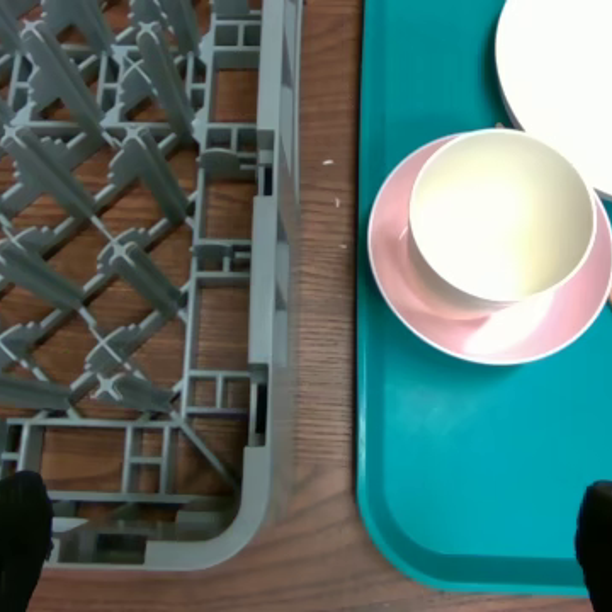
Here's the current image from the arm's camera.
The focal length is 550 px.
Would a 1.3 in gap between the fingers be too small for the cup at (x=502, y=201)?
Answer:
yes
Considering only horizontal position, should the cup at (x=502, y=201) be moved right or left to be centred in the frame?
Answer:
left
